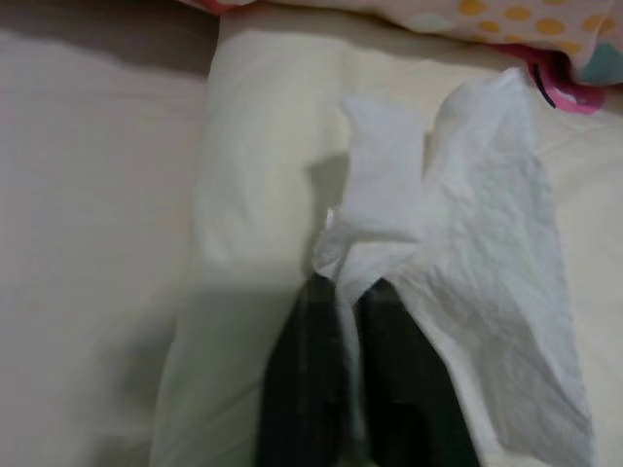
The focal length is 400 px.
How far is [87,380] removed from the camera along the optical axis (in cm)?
12.4

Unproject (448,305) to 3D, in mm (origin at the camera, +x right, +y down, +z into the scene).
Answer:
(33, 19, 95)

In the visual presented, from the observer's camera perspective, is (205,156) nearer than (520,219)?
No

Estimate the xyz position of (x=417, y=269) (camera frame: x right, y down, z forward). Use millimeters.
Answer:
(26, 10, 97)

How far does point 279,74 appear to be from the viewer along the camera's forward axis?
143 mm

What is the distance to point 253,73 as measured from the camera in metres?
0.145

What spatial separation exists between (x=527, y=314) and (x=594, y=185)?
0.091 metres

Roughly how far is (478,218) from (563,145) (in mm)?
84

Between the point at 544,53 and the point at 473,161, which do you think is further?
the point at 544,53

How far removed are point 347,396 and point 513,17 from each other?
0.466ft

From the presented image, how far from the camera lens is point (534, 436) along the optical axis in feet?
0.276

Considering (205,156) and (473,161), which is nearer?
(473,161)

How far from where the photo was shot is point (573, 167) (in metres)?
0.150

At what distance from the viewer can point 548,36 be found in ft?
0.476

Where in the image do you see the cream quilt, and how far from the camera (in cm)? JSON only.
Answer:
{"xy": [254, 175], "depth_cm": 12.0}

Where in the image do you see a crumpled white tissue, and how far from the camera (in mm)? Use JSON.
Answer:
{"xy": [466, 254], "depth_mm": 97}

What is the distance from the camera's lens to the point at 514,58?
6.48 inches

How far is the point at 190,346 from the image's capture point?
0.350 ft

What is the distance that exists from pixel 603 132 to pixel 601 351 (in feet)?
0.326
